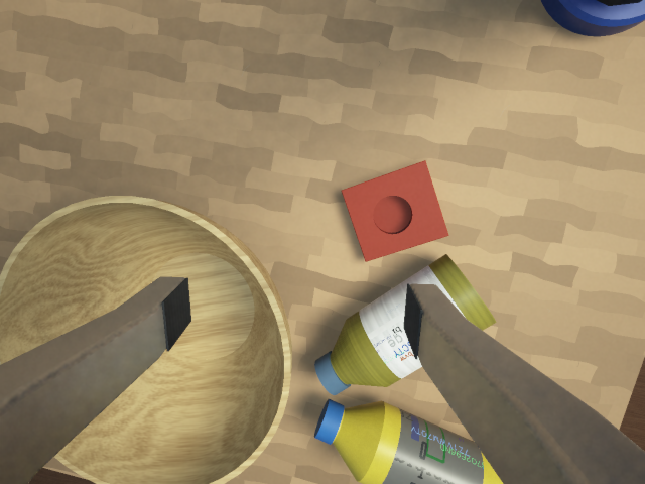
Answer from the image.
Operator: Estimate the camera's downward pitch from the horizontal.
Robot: 79°
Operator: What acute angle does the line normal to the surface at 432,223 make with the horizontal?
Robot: 90°
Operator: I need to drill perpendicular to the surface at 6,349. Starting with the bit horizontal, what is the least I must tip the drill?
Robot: 8°
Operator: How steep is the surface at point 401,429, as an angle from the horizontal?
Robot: 65°
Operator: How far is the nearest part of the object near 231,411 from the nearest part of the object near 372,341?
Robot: 3 cm
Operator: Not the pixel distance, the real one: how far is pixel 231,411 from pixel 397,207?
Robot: 20 cm
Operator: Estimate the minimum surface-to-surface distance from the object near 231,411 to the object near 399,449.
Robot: 5 cm
